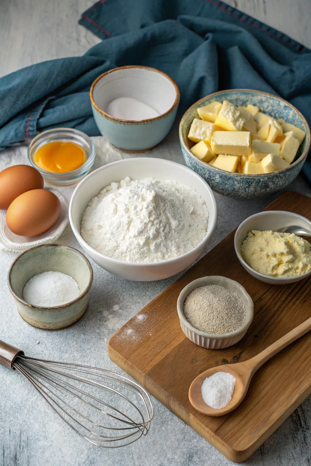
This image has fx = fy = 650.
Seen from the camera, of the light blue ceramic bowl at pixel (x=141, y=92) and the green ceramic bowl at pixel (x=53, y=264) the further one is the light blue ceramic bowl.
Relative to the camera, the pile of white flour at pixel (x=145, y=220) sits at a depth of 63.0 cm.
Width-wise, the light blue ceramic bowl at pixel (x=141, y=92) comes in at 10.7 cm.
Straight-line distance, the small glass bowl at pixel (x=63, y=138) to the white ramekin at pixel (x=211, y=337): 35.0 cm.
